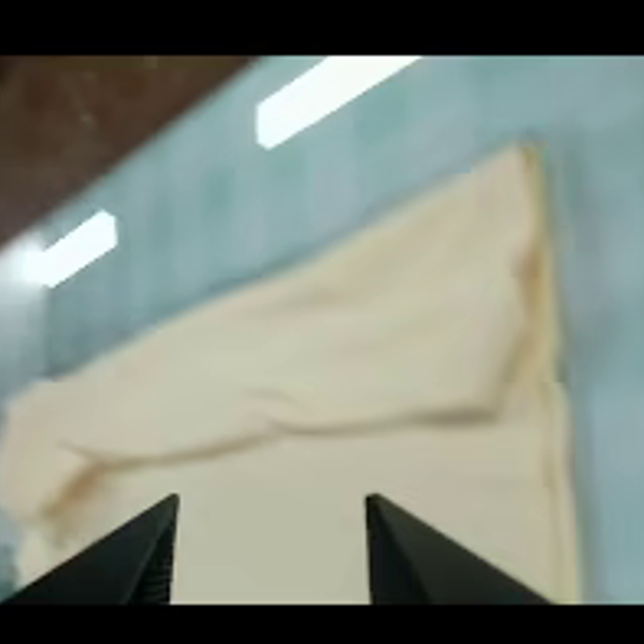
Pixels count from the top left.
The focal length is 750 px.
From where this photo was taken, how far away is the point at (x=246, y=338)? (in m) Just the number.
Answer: 0.485
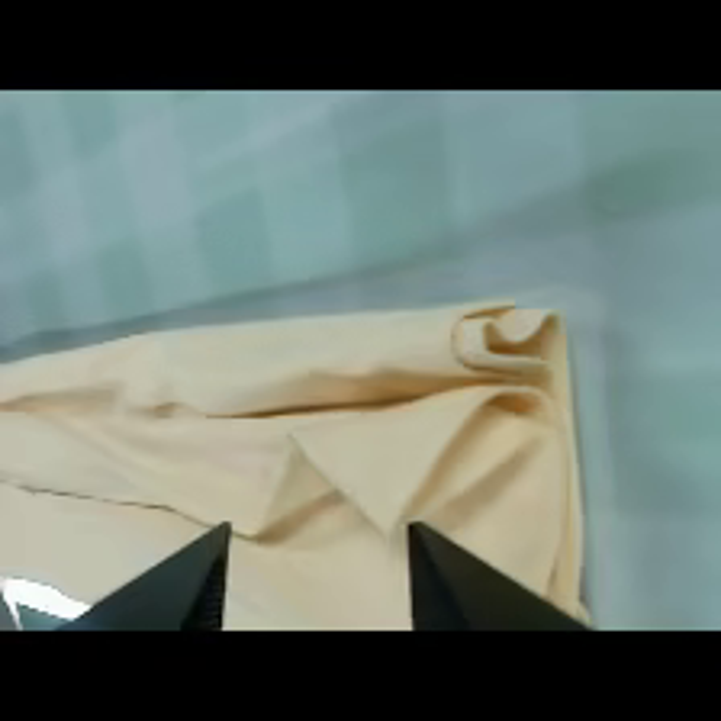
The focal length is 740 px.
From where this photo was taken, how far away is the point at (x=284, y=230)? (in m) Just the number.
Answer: 0.260
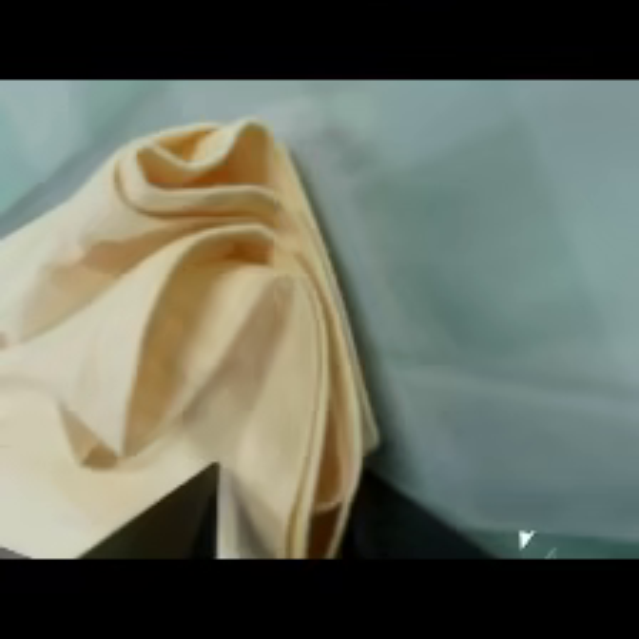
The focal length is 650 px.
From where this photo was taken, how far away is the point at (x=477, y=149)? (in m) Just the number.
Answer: 0.115
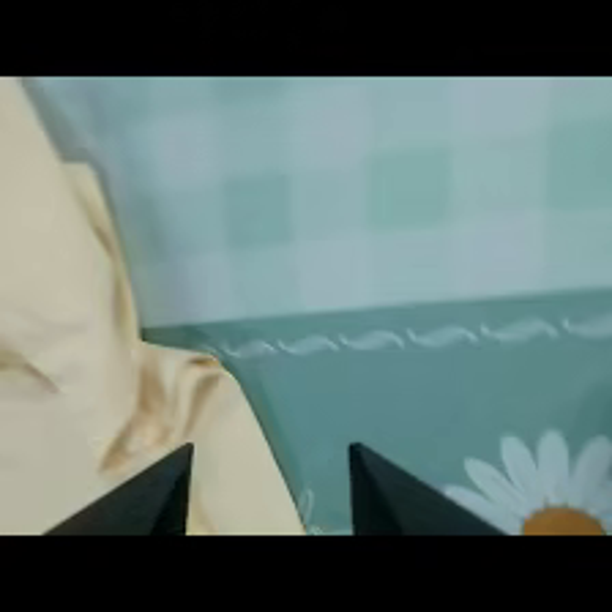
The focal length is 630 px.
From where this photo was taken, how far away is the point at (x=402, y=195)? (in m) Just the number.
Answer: 0.313
